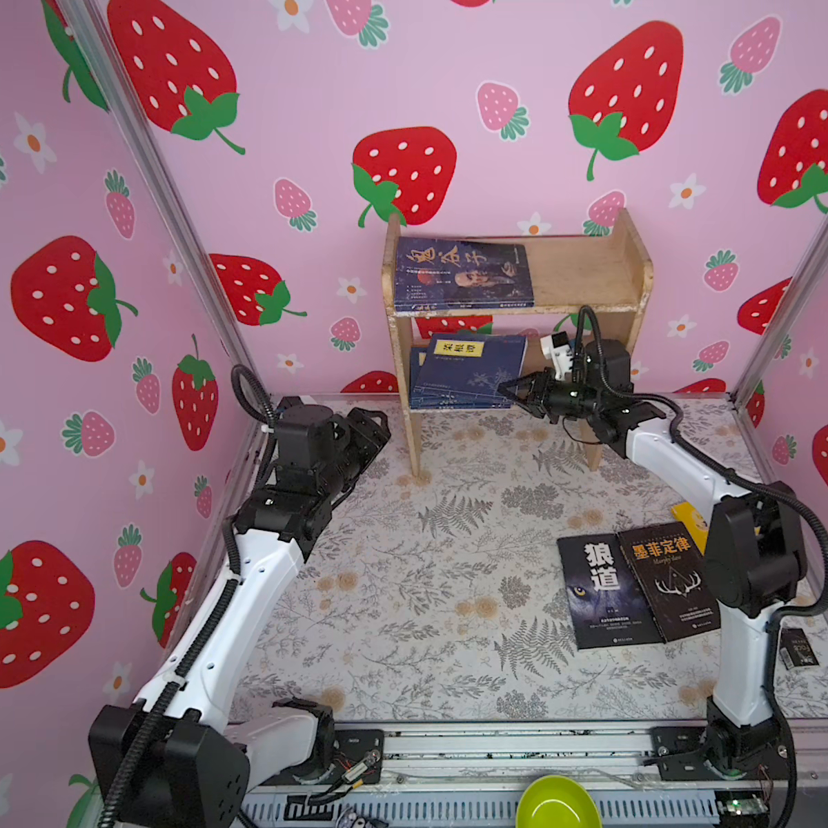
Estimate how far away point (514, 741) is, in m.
0.778
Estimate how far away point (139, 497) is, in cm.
83.2
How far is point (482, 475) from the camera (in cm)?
110.0
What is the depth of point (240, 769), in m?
0.437
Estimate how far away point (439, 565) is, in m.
0.964
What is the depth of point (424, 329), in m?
1.144
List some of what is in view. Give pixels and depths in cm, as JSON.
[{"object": "black wolf cover book", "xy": [608, 608], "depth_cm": 88.6}, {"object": "black antler cover book", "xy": [661, 558], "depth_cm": 94.6}, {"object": "small black card box", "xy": [802, 655], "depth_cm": 83.4}]
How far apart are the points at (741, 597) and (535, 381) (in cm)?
43.9
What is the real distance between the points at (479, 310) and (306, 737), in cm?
62.8
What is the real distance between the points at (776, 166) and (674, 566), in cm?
72.9
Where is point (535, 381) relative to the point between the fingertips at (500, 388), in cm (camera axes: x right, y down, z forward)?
5.5, -0.5, -4.6
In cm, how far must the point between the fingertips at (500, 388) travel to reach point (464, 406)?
8.1
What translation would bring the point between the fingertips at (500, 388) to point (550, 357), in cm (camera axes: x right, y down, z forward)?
8.3, -4.9, -3.3
